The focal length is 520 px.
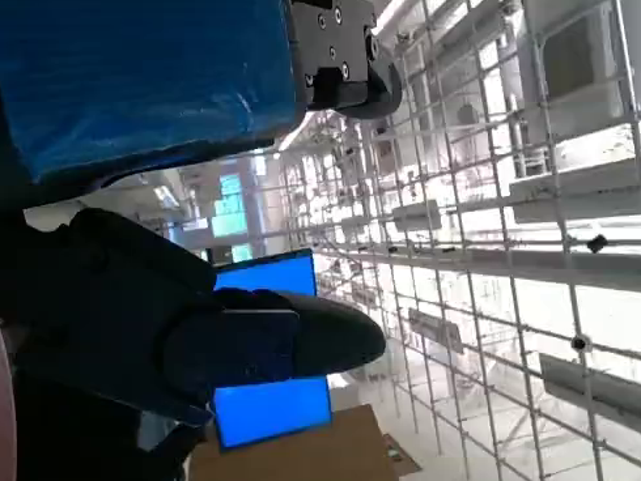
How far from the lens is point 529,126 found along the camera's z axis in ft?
9.956

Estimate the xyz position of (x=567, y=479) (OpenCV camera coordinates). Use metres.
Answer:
(1.512, 1.465, 3.185)

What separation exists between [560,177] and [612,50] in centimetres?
70.0

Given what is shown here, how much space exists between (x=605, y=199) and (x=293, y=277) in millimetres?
1947

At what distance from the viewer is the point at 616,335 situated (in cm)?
270.3

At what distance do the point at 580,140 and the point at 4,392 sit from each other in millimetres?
2919

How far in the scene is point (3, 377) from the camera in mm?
297

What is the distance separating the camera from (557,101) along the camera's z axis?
276.1 centimetres

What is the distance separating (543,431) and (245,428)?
2607 mm

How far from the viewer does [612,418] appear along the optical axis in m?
2.795

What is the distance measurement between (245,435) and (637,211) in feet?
6.768

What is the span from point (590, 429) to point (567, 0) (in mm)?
2340

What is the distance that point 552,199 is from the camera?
2.908 meters

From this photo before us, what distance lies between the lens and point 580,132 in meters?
2.670

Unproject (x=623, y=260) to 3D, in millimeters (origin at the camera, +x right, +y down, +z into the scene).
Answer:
(1465, 98, 2503)

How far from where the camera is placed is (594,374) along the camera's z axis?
2.877m

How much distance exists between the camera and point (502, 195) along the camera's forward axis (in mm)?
3325

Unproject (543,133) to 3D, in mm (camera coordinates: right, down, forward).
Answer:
(1263, -605, 2916)
